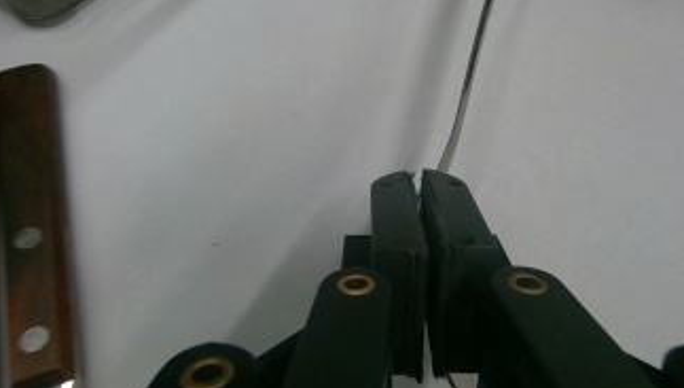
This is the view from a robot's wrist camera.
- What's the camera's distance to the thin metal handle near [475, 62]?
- Around 6.8 inches.
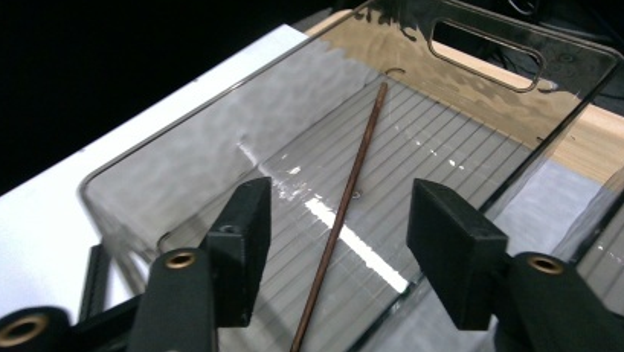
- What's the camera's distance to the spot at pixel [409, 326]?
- Around 7.1 inches.
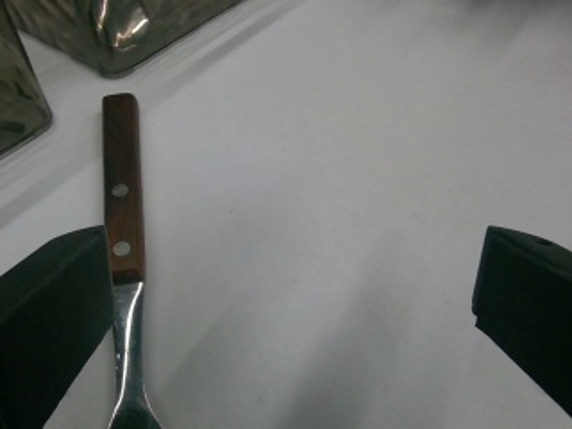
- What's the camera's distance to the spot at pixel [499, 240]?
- Around 3.3 inches.
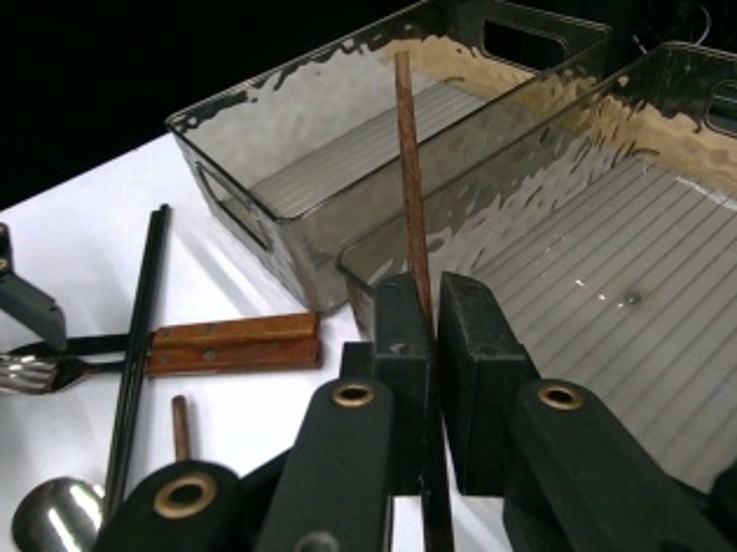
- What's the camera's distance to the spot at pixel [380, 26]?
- Around 15.5 inches.
